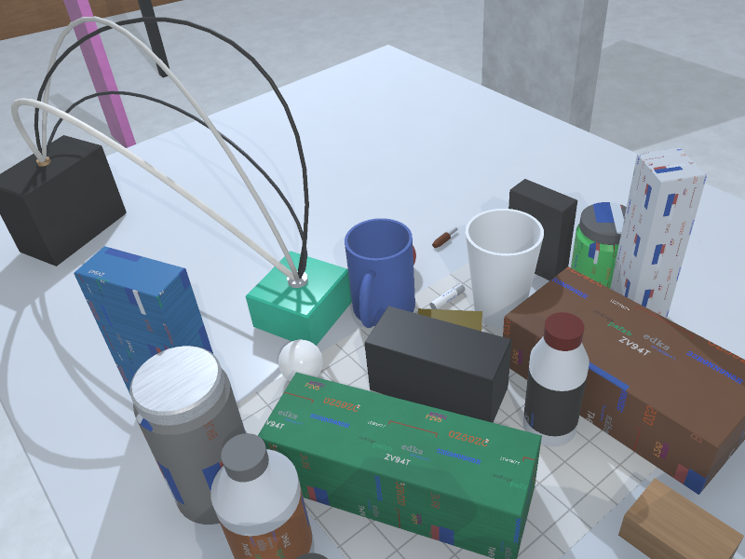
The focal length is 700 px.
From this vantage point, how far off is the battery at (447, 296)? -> The estimated depth of the battery at (447, 296) from the camera is 75.3 centimetres.
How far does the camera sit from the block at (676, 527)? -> The block at (676, 527) sits 51.8 centimetres from the camera.
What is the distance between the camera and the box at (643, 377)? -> The box at (643, 377) lies at roughly 58.1 centimetres from the camera.
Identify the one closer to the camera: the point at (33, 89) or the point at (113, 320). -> Comparing how far the point at (33, 89) and the point at (113, 320) are from the camera, the nearer is the point at (113, 320).
